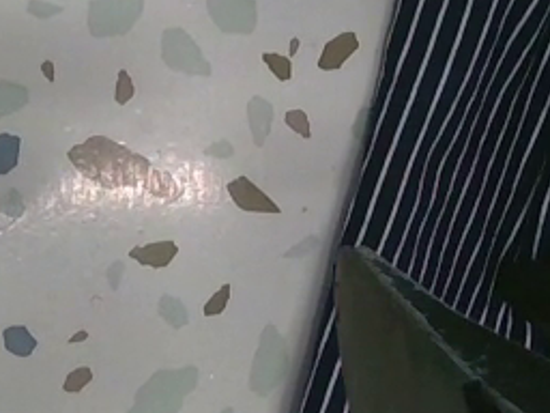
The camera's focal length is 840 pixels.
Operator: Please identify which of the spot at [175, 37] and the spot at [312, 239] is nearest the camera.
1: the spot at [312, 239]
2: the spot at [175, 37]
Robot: 2
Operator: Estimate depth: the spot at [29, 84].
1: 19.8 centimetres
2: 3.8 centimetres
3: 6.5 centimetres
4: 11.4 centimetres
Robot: 1
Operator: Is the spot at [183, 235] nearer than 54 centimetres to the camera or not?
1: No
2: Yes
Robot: 2
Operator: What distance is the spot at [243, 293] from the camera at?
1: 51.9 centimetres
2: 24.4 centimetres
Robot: 2
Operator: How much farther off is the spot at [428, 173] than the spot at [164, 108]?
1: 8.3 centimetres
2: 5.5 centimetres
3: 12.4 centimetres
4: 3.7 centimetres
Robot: 4
